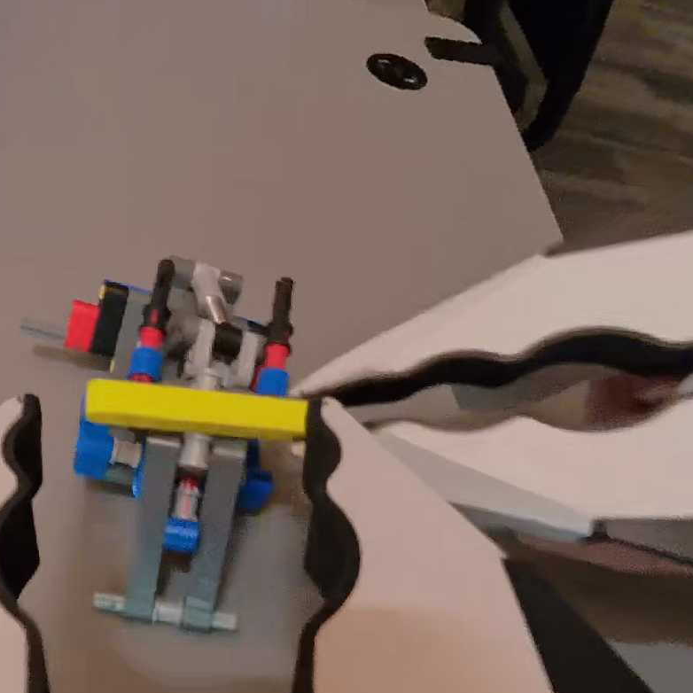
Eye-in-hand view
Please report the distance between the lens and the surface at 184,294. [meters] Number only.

0.196

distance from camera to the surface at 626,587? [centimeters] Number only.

25.2

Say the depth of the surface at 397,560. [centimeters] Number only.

9.4

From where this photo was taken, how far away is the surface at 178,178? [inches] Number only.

12.5

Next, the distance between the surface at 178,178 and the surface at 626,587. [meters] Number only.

0.232

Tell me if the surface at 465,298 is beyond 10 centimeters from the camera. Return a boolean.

True

